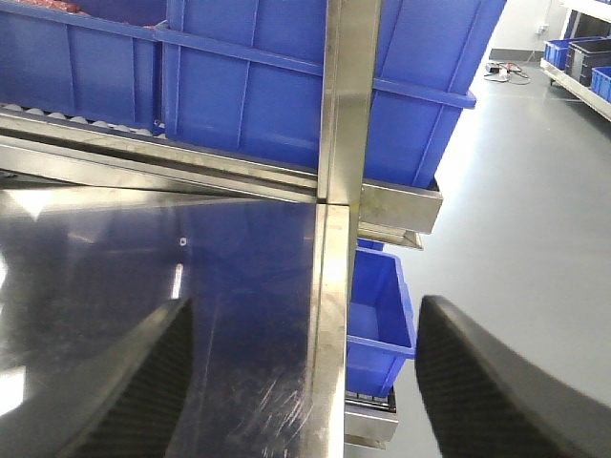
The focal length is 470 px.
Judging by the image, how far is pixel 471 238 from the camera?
2.21m

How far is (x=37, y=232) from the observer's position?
0.60 metres

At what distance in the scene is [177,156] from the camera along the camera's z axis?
2.418ft

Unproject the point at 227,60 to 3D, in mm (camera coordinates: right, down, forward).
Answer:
(-113, -224, 700)

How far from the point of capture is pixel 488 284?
6.257 ft

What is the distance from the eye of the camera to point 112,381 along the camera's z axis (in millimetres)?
79

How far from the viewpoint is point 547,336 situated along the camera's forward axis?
1.66 meters

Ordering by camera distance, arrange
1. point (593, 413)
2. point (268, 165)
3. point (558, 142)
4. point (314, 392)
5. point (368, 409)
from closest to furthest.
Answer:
point (593, 413)
point (314, 392)
point (268, 165)
point (368, 409)
point (558, 142)

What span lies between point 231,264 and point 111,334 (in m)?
0.15

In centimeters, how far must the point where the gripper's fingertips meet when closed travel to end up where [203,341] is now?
36.7

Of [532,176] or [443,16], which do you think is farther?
[532,176]

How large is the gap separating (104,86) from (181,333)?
0.77 m

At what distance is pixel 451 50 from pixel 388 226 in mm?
282

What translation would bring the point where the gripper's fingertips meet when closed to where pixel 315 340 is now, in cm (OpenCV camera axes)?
(1.1, 9.6, 34.7)

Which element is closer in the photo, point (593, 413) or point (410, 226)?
point (593, 413)

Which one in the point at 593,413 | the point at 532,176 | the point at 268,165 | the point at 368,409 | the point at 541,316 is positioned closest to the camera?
the point at 593,413

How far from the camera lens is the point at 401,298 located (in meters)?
1.26

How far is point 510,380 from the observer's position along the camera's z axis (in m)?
0.08

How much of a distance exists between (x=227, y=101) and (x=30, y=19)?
32.2 centimetres

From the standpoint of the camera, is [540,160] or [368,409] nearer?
[368,409]

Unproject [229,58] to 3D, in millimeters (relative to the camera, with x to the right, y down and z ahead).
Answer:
(-110, -226, 697)

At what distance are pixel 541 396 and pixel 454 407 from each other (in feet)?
0.08

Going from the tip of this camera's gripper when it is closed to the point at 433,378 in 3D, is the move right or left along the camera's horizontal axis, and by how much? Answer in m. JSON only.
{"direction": "right", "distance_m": 0.029}

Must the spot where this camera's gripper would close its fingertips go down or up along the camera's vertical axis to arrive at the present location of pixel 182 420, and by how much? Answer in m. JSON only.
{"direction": "down", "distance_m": 0.139}

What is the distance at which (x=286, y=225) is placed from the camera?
65.0 cm

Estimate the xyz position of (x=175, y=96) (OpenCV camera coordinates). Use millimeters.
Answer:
(-201, -180, 741)

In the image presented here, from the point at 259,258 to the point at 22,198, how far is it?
0.36 meters
